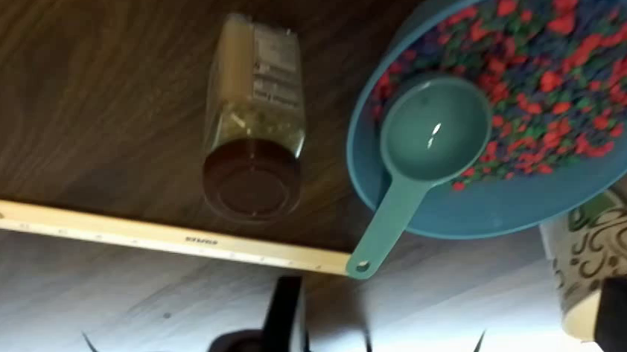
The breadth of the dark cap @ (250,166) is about 41 mm.
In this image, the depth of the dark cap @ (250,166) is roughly 222 mm.
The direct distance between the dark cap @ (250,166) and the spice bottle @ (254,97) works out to 33 mm.
